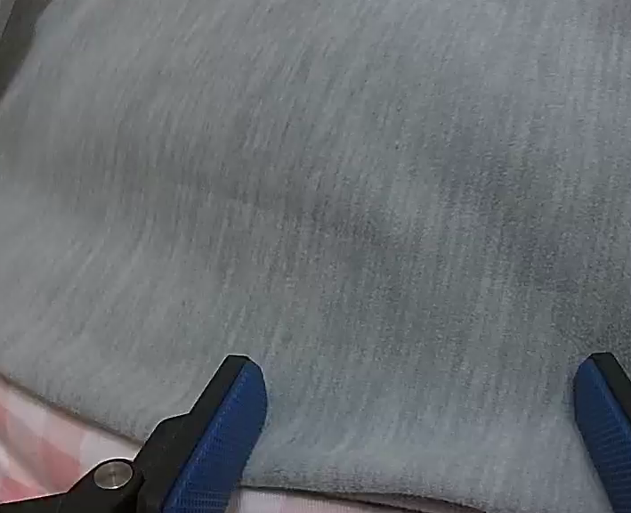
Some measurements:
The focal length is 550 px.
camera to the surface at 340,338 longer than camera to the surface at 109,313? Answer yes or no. no
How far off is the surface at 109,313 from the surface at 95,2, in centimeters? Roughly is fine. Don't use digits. thirteen centimetres
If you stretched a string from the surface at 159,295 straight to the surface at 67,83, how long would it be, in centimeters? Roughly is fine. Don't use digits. ten centimetres
